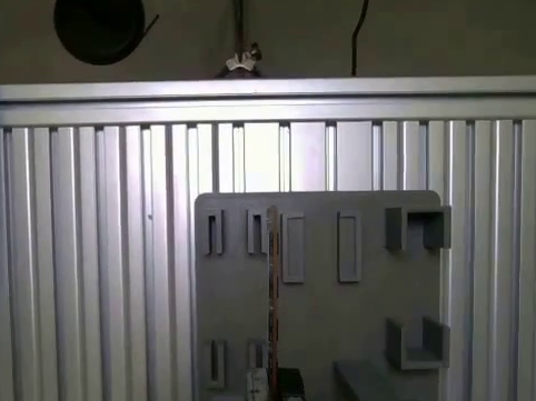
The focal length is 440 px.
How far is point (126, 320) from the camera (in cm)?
38.1
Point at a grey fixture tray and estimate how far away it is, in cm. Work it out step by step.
Position in the image: (359, 290)
Edges: (197, 307), (437, 307)
Apparent span = 437 - 197 = 240 px
Actual span ≈ 20.4 cm
Depth = focal length * actual span / apparent span = 440 * 20.4 / 240 = 37.4 cm
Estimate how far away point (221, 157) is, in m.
0.373
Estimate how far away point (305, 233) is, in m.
0.368
